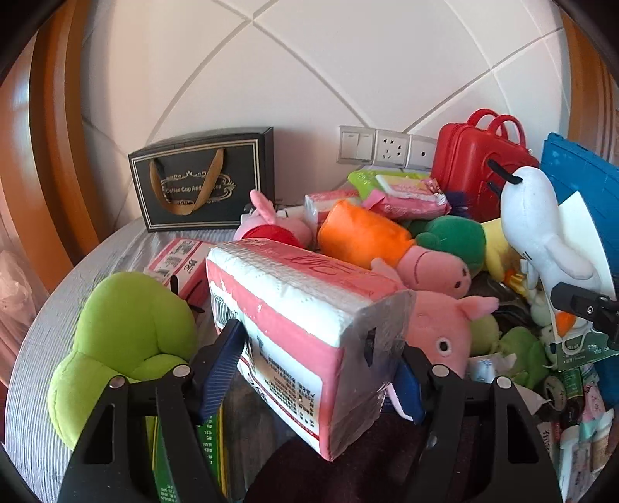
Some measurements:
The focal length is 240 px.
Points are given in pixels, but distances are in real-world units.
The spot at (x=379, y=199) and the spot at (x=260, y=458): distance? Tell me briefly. Looks like 330 millimeters.
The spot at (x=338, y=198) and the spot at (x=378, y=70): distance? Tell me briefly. Looks like 323 millimeters.
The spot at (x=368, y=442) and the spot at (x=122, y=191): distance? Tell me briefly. Looks like 704 millimeters.
